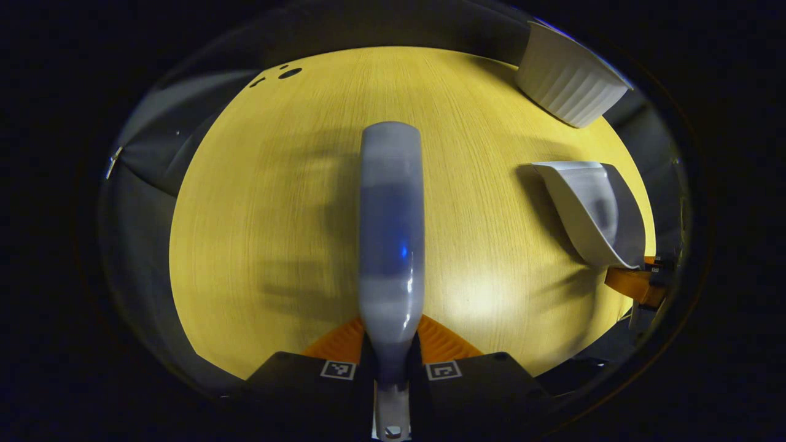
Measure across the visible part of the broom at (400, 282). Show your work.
True size: about 3.7 cm
Endpoints: (359, 282), (424, 282)
Size in the image = 424 - 359 = 65 px
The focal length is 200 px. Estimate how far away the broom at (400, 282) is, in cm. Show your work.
Distance = focal length * true size / size in the image = 200 * 3.7 / 65 = 11.4 cm
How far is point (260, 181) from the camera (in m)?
0.17
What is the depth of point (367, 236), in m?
0.11
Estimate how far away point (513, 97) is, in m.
0.20
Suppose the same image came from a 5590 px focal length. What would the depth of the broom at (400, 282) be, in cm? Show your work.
Distance = focal length * true size / size in the image = 5590 * 3.7 / 65 = 318.2 cm
